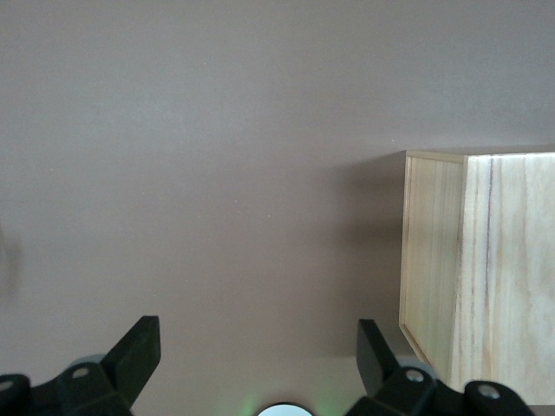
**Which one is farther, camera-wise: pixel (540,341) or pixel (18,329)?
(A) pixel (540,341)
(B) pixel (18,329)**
B

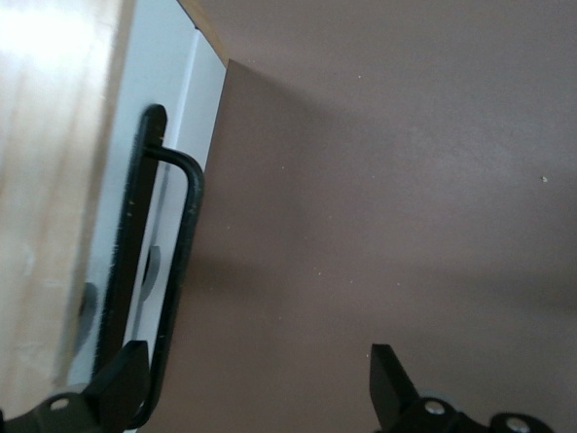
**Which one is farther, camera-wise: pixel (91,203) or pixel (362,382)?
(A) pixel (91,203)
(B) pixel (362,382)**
B

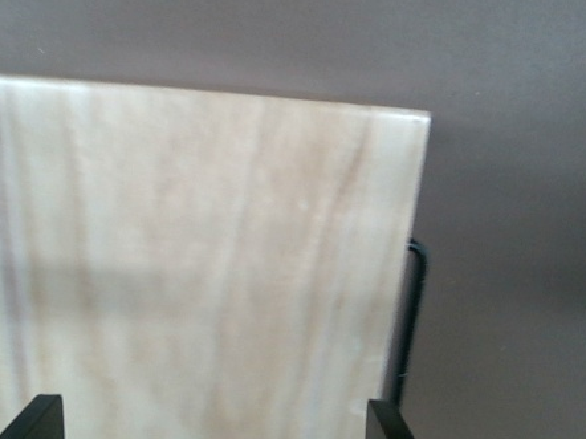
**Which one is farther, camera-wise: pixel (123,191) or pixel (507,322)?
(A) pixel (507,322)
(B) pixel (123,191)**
A

